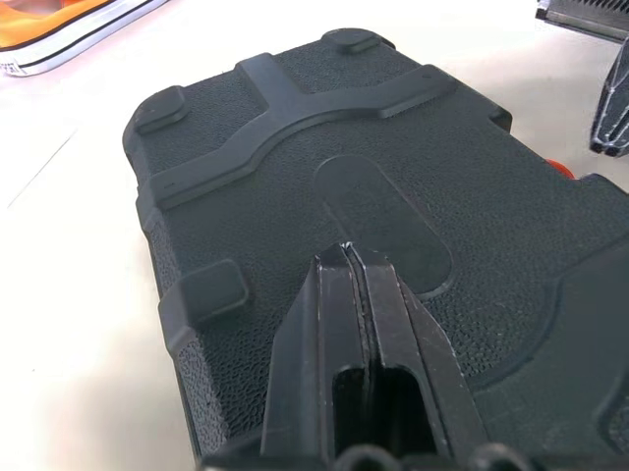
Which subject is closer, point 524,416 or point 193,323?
point 524,416

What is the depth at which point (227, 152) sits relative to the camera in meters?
0.133

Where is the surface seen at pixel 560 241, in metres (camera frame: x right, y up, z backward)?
(0.065, -0.001, -0.101)

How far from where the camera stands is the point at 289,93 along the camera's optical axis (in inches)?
5.85

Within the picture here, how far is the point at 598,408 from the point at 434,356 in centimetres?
4.5

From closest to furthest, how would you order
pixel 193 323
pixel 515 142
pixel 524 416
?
pixel 524 416 → pixel 193 323 → pixel 515 142

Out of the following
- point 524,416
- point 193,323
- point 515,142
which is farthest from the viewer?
point 515,142

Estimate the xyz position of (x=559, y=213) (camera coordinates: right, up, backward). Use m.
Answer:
(0.068, 0.007, -0.107)

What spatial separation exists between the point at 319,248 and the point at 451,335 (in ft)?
0.132

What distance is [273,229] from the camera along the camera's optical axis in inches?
4.47

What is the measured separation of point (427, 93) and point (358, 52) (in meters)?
0.041

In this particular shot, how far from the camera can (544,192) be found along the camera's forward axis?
111 mm

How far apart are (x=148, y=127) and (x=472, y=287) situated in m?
0.131

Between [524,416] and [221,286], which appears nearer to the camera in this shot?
[524,416]

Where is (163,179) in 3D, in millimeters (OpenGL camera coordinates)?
(-51, 20, -131)

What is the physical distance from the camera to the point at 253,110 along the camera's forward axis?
0.148 metres

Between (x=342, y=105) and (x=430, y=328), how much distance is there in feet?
0.322

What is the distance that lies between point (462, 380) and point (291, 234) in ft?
0.210

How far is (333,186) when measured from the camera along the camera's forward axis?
119 mm

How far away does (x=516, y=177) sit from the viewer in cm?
11.6

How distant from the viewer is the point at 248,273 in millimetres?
107

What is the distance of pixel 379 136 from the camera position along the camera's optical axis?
5.18 inches
